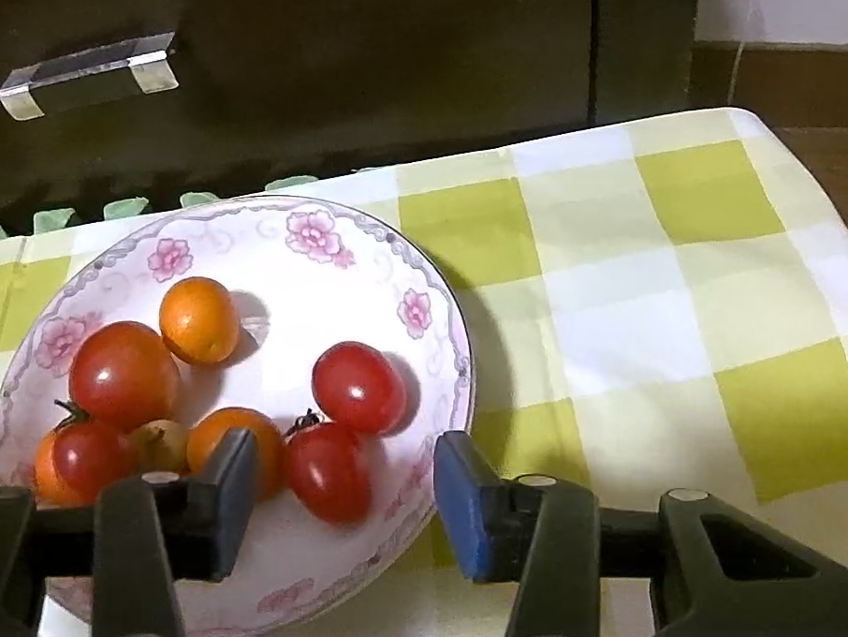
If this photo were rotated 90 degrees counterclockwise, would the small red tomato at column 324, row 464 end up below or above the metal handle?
above
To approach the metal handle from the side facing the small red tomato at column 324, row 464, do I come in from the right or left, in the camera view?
right
